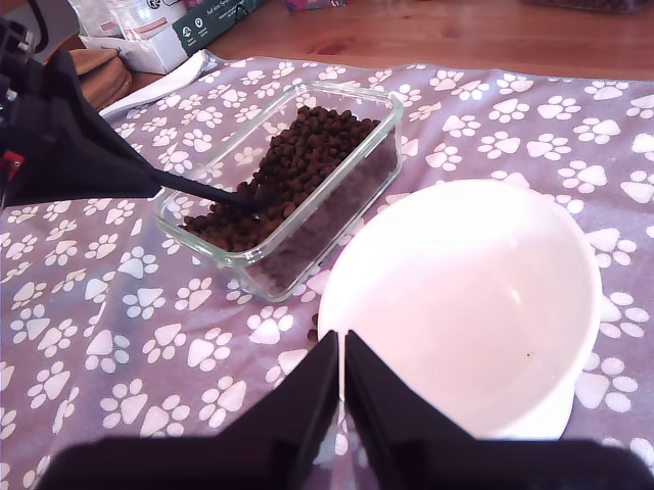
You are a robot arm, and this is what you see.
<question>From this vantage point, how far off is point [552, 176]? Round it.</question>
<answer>About 34 cm.</answer>
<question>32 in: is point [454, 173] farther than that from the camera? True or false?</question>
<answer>False.</answer>
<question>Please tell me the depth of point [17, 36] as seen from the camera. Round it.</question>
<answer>About 24 cm.</answer>
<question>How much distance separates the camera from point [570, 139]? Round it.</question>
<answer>About 36 cm.</answer>
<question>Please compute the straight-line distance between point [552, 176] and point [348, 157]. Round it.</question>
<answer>About 15 cm.</answer>
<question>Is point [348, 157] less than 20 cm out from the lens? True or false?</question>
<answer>False.</answer>
